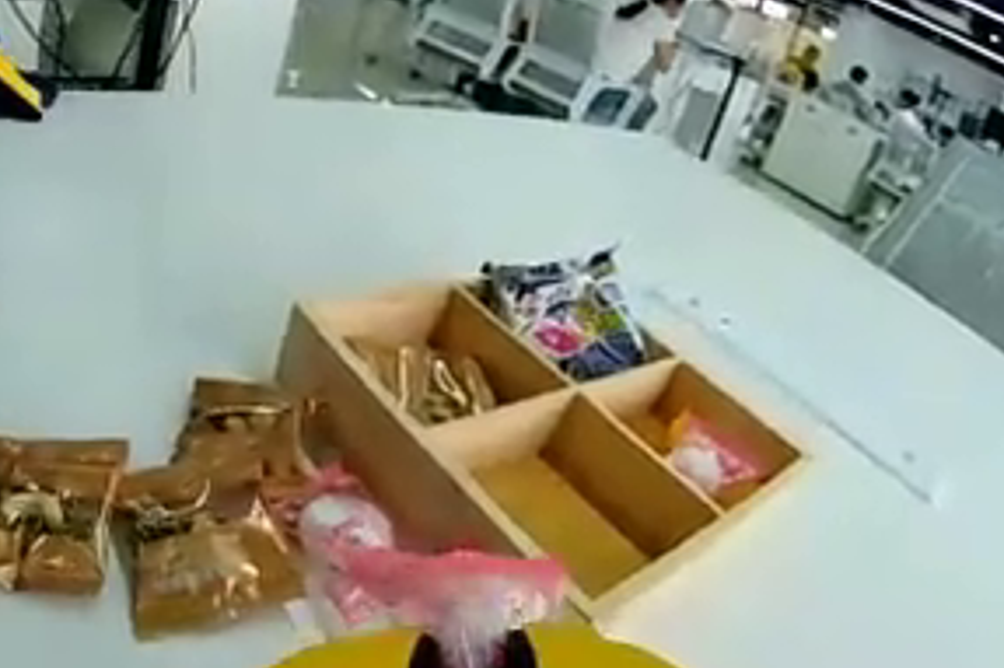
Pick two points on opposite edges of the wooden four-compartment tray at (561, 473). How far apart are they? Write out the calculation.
Physical span ≈ 22.0 cm
Edge pixels: (290, 339), (732, 523)
Span in pixels = √((732 − 290)² + (523 − 339)²) = 479 px
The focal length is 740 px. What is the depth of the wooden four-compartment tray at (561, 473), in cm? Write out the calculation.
Depth = focal length × physical span / span in pixels = 740 × 22.0 / 479 = 34.0 cm
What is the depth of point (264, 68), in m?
2.17
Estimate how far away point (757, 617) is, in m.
0.31
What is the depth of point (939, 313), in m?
0.92
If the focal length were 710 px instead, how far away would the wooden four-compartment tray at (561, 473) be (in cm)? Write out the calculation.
Depth = focal length × physical span / span in pixels = 710 × 22.0 / 479 = 32.6 cm
